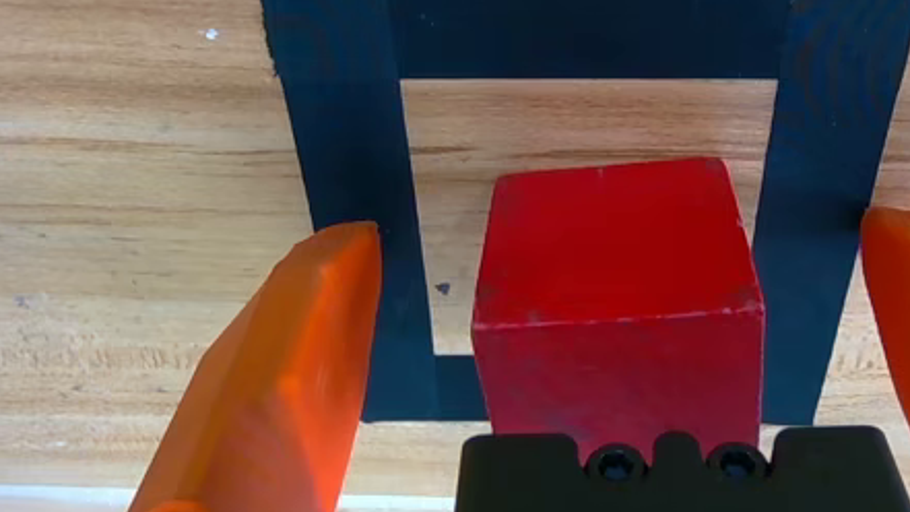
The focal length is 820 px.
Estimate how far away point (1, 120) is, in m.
0.14
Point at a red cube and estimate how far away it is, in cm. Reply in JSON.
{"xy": [618, 312], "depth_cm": 11.5}
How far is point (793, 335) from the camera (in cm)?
16.4
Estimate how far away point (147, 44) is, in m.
0.13
